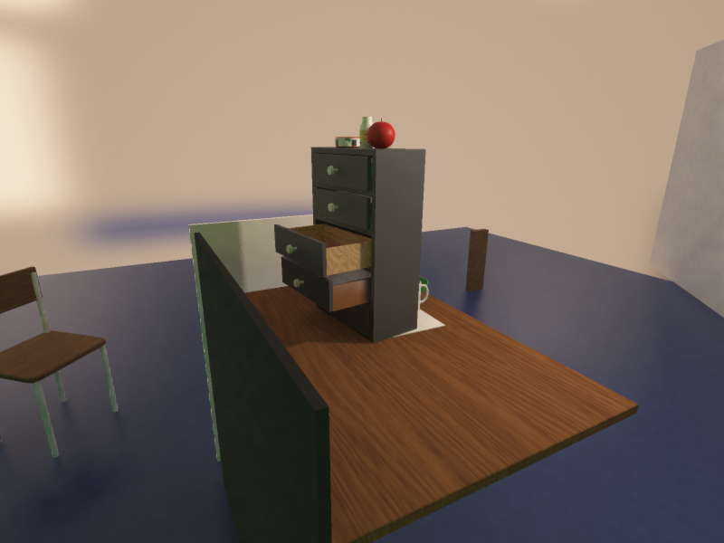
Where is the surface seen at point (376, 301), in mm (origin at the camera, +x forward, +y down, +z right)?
(1265, 92, 42)

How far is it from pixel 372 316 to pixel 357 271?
0.602ft

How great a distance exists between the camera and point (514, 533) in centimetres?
170.7

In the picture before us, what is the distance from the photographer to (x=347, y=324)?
55.78 inches

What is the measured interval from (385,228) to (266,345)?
581 millimetres

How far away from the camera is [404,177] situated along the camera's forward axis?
1.21 meters

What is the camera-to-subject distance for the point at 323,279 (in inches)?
47.26

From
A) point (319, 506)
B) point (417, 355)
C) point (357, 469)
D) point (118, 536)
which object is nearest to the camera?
point (319, 506)

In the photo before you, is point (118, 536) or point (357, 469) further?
point (118, 536)

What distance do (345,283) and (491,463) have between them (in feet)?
1.98

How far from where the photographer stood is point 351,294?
4.058 ft

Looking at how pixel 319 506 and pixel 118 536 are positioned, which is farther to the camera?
pixel 118 536

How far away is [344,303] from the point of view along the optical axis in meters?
1.23

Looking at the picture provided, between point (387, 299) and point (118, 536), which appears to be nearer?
point (387, 299)

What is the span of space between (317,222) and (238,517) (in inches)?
44.80

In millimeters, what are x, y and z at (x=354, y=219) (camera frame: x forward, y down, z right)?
(1251, -156, -23)

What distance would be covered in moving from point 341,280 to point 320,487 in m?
0.93

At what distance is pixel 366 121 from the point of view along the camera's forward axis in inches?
49.84

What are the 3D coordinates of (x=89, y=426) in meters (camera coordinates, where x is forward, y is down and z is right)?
(2.323, 0.862, -1.516)

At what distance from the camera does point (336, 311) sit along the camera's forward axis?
4.723ft

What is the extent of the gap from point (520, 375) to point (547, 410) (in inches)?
6.10

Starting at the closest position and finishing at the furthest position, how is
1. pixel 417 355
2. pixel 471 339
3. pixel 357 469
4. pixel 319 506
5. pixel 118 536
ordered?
pixel 319 506, pixel 357 469, pixel 417 355, pixel 471 339, pixel 118 536

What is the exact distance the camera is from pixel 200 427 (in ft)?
7.62
